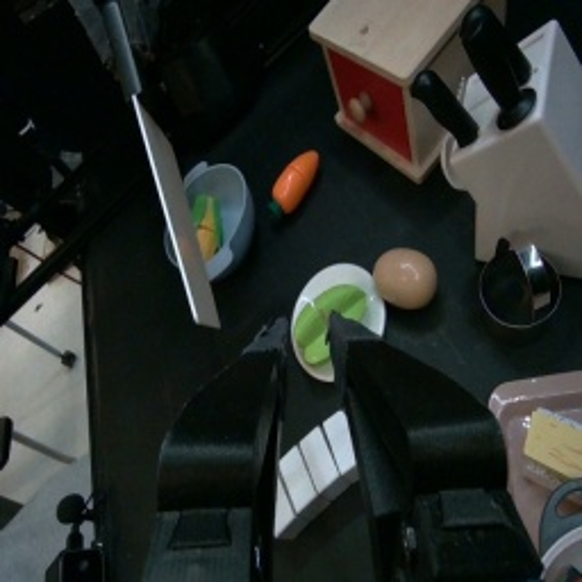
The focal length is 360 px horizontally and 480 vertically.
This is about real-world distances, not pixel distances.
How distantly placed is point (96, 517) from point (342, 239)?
1.248 feet

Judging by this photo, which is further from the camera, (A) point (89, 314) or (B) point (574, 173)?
(A) point (89, 314)

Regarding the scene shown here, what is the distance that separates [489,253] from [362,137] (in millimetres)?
209

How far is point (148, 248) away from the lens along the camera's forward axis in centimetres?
60.6

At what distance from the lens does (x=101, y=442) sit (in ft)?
1.522

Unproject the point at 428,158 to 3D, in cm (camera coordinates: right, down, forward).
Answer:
(15.6, -11.3, 40.1)

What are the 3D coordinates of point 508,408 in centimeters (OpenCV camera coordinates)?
(17.1, 6.8, 27.8)

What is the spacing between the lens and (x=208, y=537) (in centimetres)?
6.8

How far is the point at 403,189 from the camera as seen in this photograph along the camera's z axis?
421mm

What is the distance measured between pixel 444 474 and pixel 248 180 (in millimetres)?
524

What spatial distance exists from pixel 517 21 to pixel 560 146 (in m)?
0.302

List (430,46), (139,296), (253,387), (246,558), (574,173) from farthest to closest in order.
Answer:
(139,296) > (430,46) > (574,173) > (253,387) > (246,558)

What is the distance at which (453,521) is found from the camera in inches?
2.67

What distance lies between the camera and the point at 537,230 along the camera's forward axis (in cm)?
28.4

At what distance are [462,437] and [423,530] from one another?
0.016m

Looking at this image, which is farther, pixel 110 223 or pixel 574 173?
pixel 110 223

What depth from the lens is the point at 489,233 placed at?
0.311 m

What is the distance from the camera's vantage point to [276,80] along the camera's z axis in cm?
65.5

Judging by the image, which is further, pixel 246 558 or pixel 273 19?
pixel 273 19

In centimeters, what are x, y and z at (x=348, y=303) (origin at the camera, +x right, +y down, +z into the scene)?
(5.9, 0.9, 35.9)

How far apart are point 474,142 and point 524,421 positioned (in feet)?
0.545

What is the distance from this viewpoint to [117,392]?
490 millimetres

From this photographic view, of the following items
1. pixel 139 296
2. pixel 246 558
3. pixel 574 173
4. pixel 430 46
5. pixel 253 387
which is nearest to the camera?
pixel 246 558
